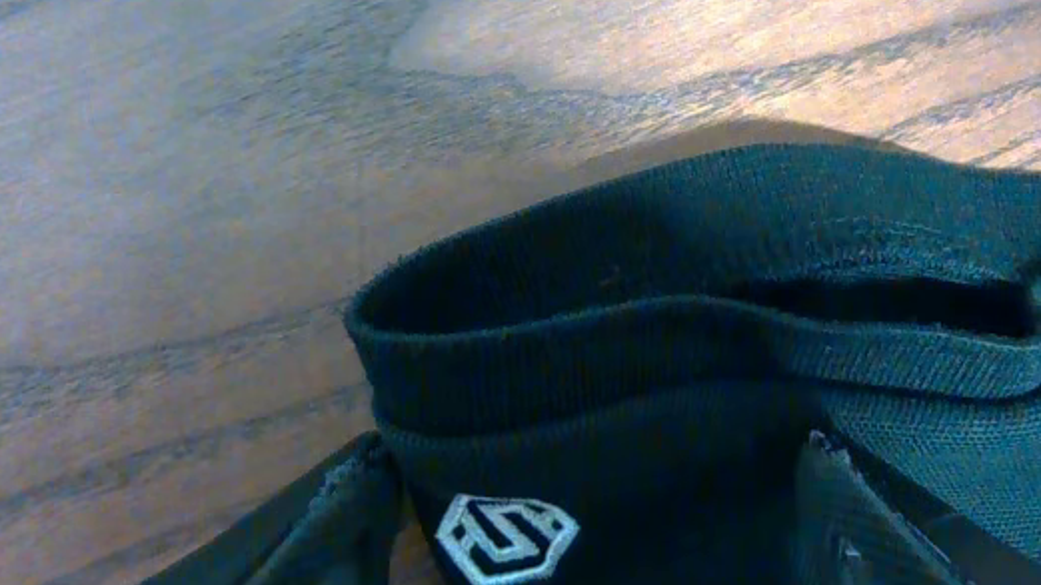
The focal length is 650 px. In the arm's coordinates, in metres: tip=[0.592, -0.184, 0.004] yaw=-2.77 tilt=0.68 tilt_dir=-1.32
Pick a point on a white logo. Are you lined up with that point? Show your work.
White logo: at (506, 536)
Where the gripper would land if it went straight down: (596, 464)
Gap right in the image ~ -0.013 m
Gap up in the image ~ -0.010 m
Image right, in the arm's axes = (cos(yaw), sin(yaw)) = (cos(-2.77), sin(-2.77)) = (-0.932, -0.363)
Image up, in the arm's axes = (-sin(yaw), cos(yaw)) = (0.363, -0.932)
Move = gap right * image right + gap up * image up = -0.013 * (-0.932, -0.363) + (-0.010) * (0.363, -0.932) = (0.008, 0.014) m
New position = tip + move = (0.592, -0.184) + (0.008, 0.014) = (0.600, -0.170) m
Length of the move = sqrt(0.008**2 + 0.014**2) = 0.016 m
Lined up (within 0.02 m)? 0.016 < 0.02, so yes
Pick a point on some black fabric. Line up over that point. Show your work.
Black fabric: at (764, 294)
Where the gripper would land if it went straight down: (596, 464)
Gap right in the image ~ 0.027 m
Gap up in the image ~ 0.025 m
Image right, in the arm's axes = (cos(yaw), sin(yaw)) = (cos(-2.77), sin(-2.77)) = (-0.932, -0.363)
Image up, in the arm's axes = (-sin(yaw), cos(yaw)) = (0.363, -0.932)
Move = gap right * image right + gap up * image up = 0.027 * (-0.932, -0.363) + 0.025 * (0.363, -0.932) = (-0.016, -0.033) m
New position = tip + move = (0.592, -0.184) + (-0.016, -0.033) = (0.576, -0.217) m
Length of the move = sqrt((-0.016)**2 + (-0.033)**2) = 0.037 m
Lined up before the move (within 0.02 m)? 0.037 >= 0.02, so no
